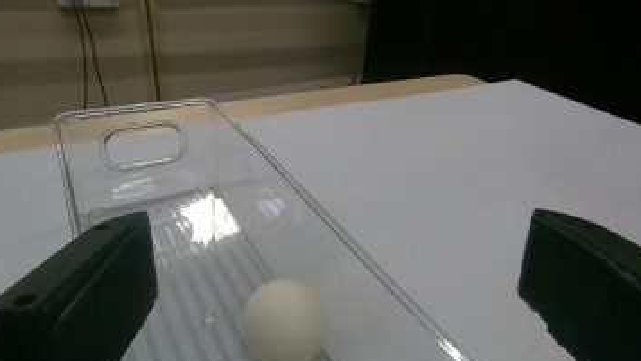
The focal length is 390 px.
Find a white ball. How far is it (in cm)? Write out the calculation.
Location: (282, 313)
Endpoints: (243, 324), (325, 324)
Span in the image = 325 - 243 = 82 px
Physical span ≈ 3.8 cm
Depth = focal length * physical span / span in the image = 390 * 3.8 / 82 = 18.1 cm
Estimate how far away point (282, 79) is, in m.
1.714
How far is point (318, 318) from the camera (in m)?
0.178
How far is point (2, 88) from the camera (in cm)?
119.6
